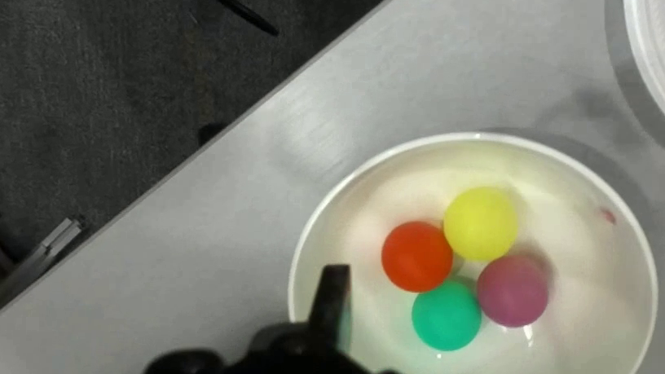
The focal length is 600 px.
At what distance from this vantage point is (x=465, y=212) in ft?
0.998

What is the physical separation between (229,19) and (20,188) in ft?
1.877

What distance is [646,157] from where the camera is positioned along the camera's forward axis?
31.5 centimetres

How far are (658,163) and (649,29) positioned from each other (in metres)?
0.077

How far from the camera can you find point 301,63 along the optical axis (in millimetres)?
1118

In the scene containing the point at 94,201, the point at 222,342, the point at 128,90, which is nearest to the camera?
the point at 222,342

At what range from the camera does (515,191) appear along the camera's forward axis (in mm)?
317

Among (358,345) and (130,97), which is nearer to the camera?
(358,345)

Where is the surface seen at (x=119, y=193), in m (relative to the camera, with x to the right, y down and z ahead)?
(-0.425, 0.015, 1.257)

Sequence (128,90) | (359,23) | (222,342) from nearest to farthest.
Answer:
(359,23)
(222,342)
(128,90)

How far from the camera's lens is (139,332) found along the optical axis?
0.414 meters

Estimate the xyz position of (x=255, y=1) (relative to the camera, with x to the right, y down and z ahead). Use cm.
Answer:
(-13.5, -33.2, 110.3)

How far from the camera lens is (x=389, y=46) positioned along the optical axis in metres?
0.325

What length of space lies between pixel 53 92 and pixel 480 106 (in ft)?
3.598

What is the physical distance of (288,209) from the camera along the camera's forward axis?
36.5cm

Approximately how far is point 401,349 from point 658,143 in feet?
0.612

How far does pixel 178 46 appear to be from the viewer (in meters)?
1.152

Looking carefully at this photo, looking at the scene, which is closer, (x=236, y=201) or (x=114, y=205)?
(x=236, y=201)

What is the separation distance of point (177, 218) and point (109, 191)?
94.7 centimetres

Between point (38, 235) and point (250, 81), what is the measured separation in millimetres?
578

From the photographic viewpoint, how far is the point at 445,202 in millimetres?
330

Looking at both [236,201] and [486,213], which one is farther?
[236,201]

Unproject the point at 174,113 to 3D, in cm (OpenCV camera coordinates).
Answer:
(-29.8, -13.9, 118.8)
